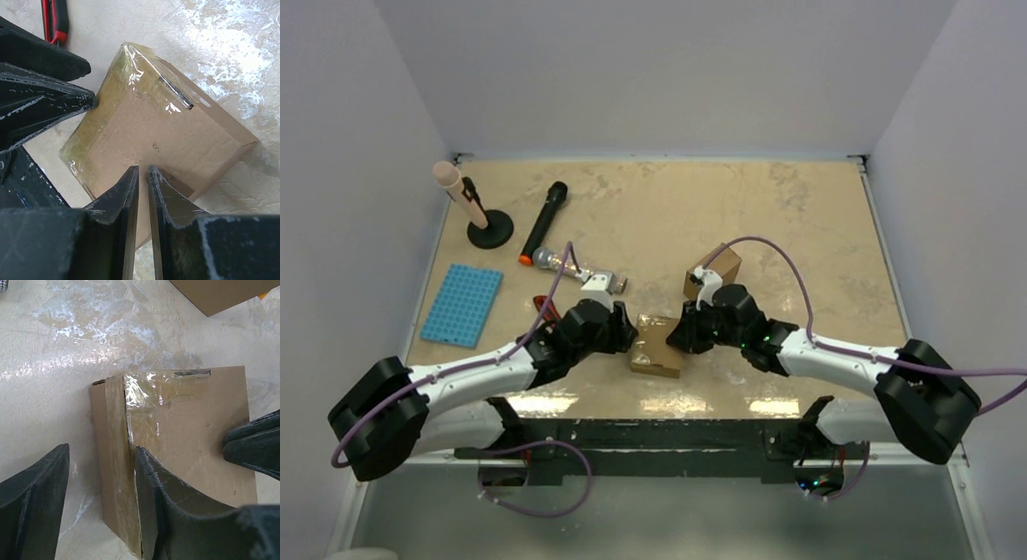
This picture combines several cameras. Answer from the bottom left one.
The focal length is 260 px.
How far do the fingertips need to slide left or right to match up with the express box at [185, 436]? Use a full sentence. Relative to the jaws, the side-to-side position of the express box at [185, 436] is 5.3 cm to the right.
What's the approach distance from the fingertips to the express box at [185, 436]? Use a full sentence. The approach depth from the fingertips to the express box at [185, 436] is about 1.9 cm.
